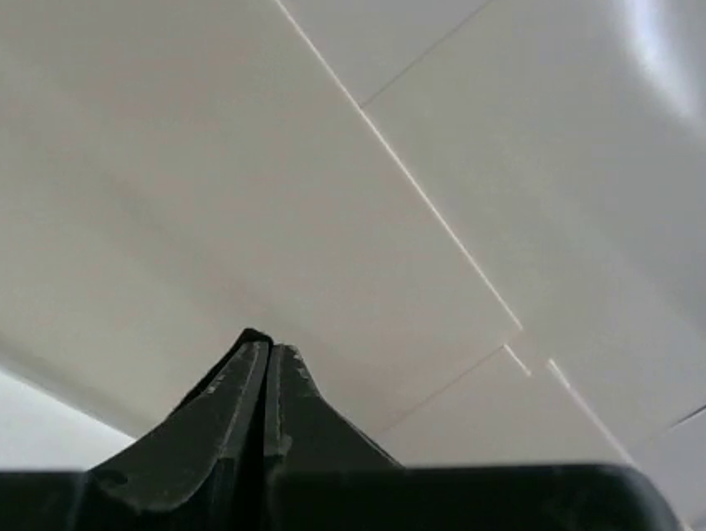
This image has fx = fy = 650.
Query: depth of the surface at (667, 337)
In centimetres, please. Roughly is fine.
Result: Looks like 115 centimetres.
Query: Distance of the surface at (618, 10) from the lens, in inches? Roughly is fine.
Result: I'd say 31 inches.
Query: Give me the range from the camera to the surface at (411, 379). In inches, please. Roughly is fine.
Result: Its depth is about 43 inches.
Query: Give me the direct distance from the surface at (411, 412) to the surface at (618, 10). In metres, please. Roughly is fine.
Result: ~0.67 metres
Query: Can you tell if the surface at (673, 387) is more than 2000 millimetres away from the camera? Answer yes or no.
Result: no
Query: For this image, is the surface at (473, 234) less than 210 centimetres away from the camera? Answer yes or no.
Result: yes
